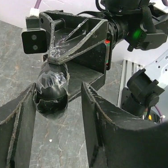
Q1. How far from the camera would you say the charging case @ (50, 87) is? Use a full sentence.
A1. Relative to the camera, the charging case @ (50, 87) sits at a depth of 5.0 inches.

